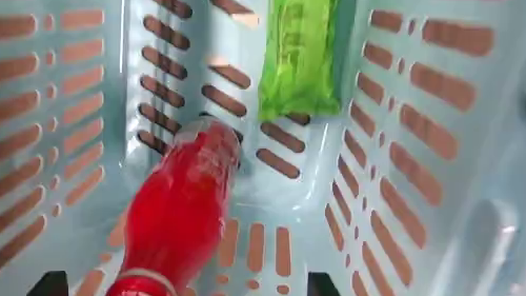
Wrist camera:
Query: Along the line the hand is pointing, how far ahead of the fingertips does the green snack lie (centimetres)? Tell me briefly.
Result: Roughly 10.1 cm.
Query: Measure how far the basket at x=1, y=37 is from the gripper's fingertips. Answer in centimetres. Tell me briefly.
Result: Roughly 13.4 cm.
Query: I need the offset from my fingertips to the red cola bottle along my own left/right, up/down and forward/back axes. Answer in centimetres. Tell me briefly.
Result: You'd move 0.7 cm left, 1.3 cm up and 2.0 cm forward.
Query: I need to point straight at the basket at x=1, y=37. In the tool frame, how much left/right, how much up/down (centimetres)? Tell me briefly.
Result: Move 8.8 cm left and 9.4 cm up.
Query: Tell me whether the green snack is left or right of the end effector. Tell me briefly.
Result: My answer: right.
